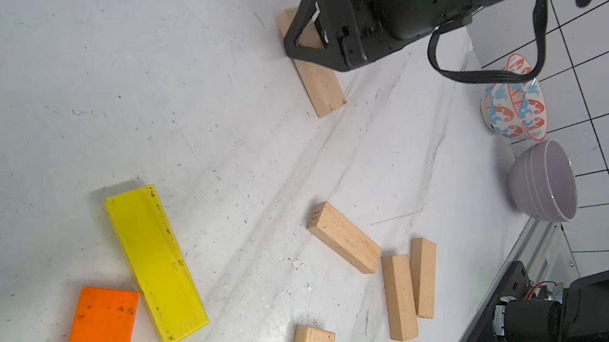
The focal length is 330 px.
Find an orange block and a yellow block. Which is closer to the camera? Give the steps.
Orange block: pixel (99, 341), depth: about 17.7 cm
Yellow block: pixel (136, 209), depth: about 19.7 cm
Compare the depths: 17.7 < 19.7
Closer to the camera: orange block
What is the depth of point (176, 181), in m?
0.227
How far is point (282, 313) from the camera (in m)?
0.259
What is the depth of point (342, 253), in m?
0.293
